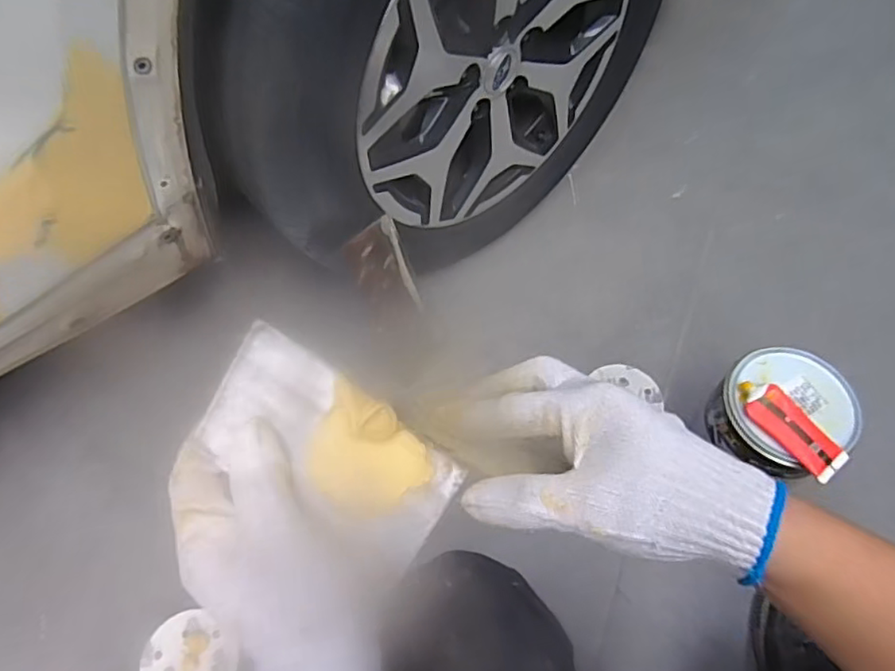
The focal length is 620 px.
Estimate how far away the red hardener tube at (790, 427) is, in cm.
73.8
